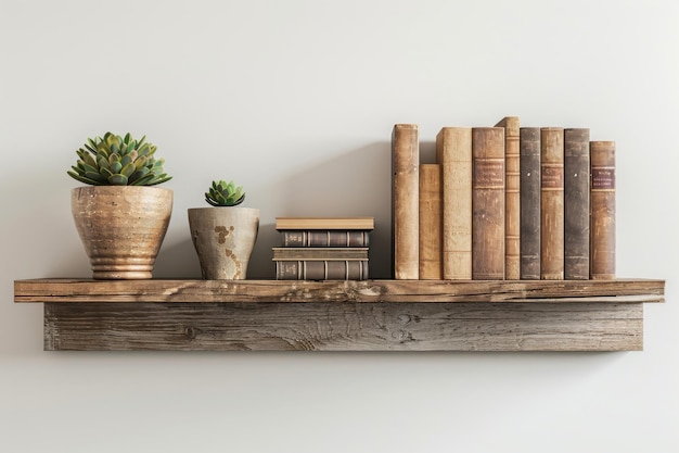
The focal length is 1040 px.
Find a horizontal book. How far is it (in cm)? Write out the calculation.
Location: (325, 223)
Endpoints: (276, 223), (374, 223)
Size in pixels = 374 − 276 = 98 px
True size ≈ 15.0 cm
Distance from the camera = focal length × true size ÷ size in pixels = 1040 × 15.0 ÷ 98 = 159.2 cm
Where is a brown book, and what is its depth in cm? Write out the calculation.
Location: (511, 199)
Endpoints: (511, 116), (513, 279)
Size in pixels = √((513 − 511)² + (279 − 116)²) = 163 px
True size ≈ 24.7 cm
Distance from the camera = focal length × true size ÷ size in pixels = 1040 × 24.7 ÷ 163 = 157.6 cm
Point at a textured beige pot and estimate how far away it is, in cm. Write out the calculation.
Location: (122, 228)
Endpoints: (106, 186), (140, 278)
Size in pixels = √((140 − 106)² + (278 − 186)²) = 98 px
True size ≈ 14.8 cm
Distance from the camera = focal length × true size ÷ size in pixels = 1040 × 14.8 ÷ 98 = 157.1 cm
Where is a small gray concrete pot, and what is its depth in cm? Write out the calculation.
Location: (223, 240)
Endpoints: (222, 206), (225, 279)
Size in pixels = √((225 − 222)² + (279 − 206)²) = 73 px
True size ≈ 11.1 cm
Distance from the camera = focal length × true size ÷ size in pixels = 1040 × 11.1 ÷ 73 = 158.1 cm
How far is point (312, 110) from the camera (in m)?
1.718
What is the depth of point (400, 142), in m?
1.577
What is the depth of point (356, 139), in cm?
171.8
